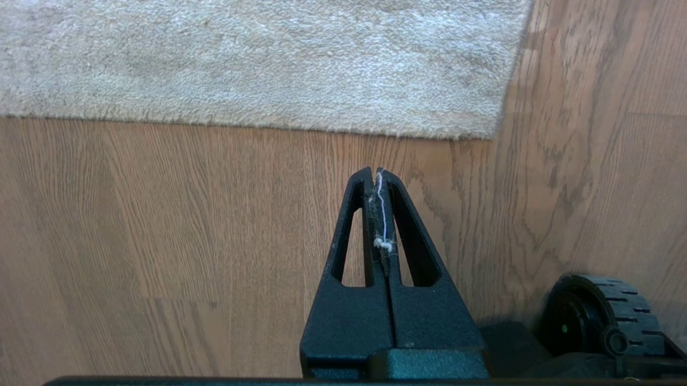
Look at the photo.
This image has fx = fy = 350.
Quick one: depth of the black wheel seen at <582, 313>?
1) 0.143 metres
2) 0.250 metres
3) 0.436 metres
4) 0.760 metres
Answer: 3
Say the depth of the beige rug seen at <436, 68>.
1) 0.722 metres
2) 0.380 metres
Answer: 2
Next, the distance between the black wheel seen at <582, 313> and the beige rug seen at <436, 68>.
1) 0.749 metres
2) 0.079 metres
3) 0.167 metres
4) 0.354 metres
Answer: 4
